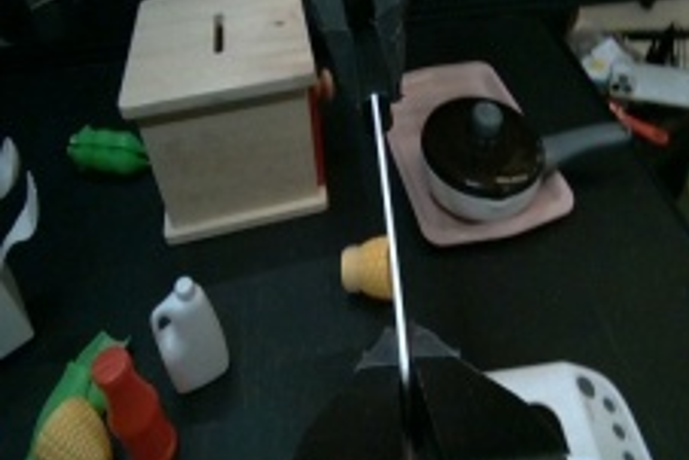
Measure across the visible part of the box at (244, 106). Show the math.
Physical size ≈ 12.8 cm
Edges: (138, 124), (312, 95)
Size in pixels = √((312 - 138)² + (124 - 95)²) = 176 px
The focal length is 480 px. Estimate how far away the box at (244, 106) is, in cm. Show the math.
Depth = focal length × physical size / size in pixels = 480 × 12.8 / 176 = 34.9 cm
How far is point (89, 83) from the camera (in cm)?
54.0
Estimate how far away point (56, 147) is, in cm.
47.7
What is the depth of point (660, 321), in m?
0.358
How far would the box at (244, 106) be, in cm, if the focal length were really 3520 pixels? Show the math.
Depth = focal length × physical size / size in pixels = 3520 × 12.8 / 176 = 256.0 cm
